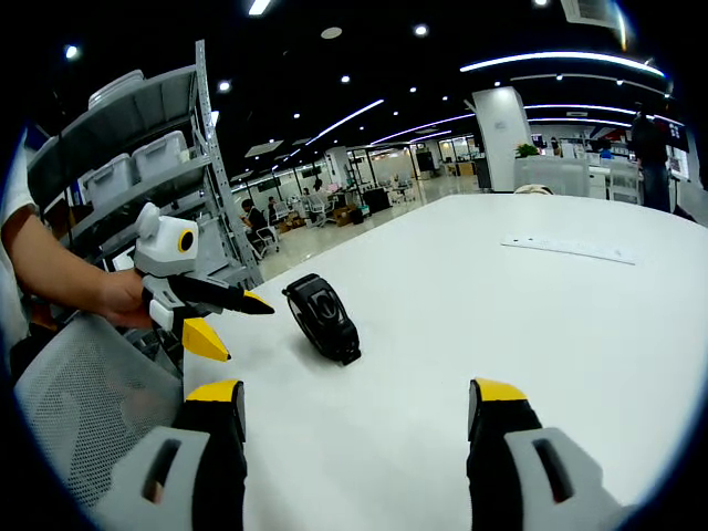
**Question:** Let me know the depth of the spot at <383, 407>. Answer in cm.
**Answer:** 17.6 cm

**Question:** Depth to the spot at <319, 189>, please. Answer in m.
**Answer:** 5.417 m

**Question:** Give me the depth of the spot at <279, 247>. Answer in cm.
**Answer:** 449.9 cm

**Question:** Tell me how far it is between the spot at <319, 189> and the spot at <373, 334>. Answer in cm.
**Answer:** 565.0 cm

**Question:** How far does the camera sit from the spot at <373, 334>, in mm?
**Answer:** 273 mm

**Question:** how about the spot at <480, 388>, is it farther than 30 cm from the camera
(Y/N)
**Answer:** N

